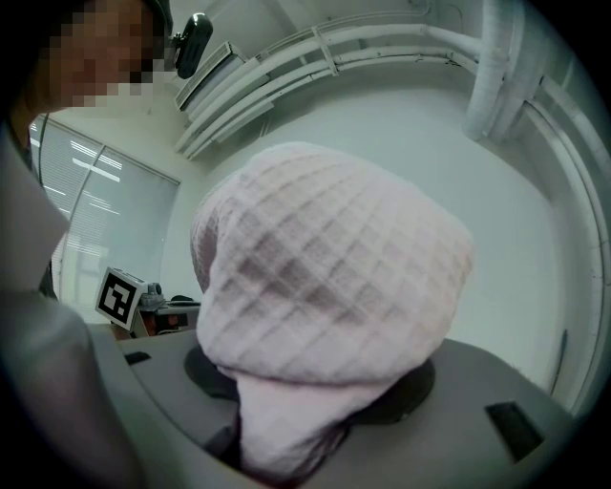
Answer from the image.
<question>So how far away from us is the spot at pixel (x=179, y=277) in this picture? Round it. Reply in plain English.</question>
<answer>The distance between the lens and the spot at pixel (x=179, y=277) is 52 in.</answer>
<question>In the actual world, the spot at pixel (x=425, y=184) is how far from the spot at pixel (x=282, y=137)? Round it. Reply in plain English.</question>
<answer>From the spot at pixel (x=425, y=184) to the spot at pixel (x=282, y=137) it is 46 in.</answer>
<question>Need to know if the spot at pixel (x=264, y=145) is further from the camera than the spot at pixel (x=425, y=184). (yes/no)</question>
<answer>Yes</answer>
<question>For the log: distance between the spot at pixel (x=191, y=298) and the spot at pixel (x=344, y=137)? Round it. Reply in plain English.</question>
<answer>The vector from the spot at pixel (x=191, y=298) to the spot at pixel (x=344, y=137) has a length of 78 in.</answer>
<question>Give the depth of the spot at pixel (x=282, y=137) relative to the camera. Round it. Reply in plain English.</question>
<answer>Looking through the camera, the spot at pixel (x=282, y=137) is about 44 in away.</answer>
